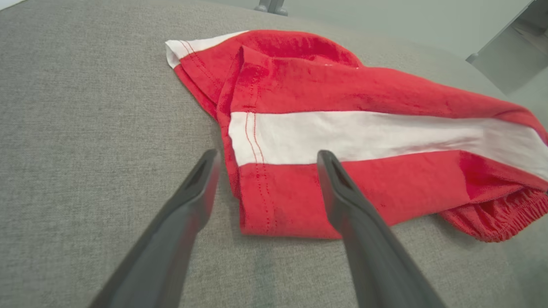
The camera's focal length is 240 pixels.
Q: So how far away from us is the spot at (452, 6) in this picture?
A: The spot at (452, 6) sits about 29.6 in away.
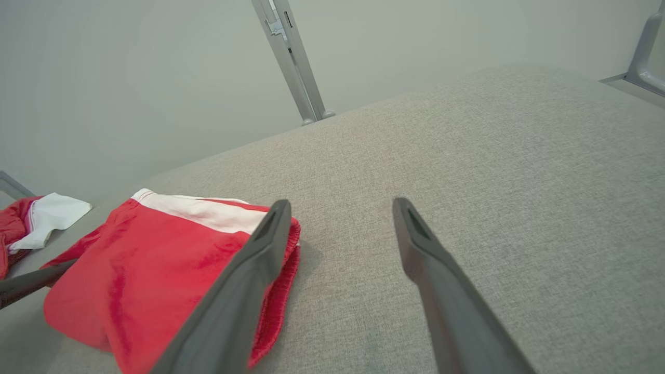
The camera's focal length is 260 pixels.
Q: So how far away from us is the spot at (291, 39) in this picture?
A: The spot at (291, 39) sits about 23.1 in away.
